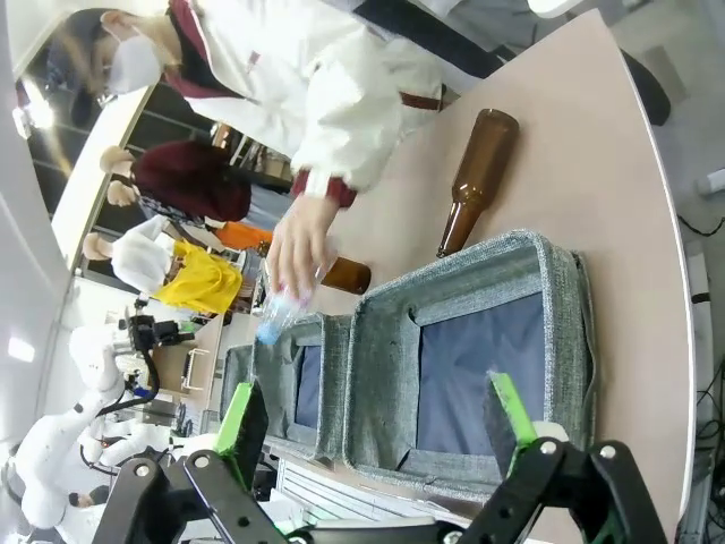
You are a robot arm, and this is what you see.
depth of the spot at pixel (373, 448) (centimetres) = 48.7
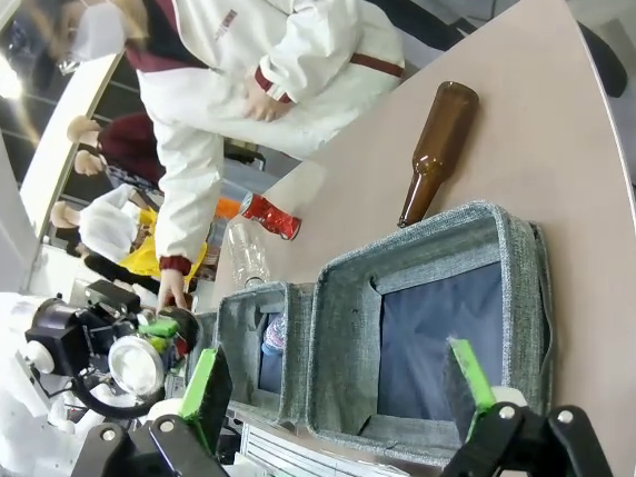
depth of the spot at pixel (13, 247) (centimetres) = 378.1
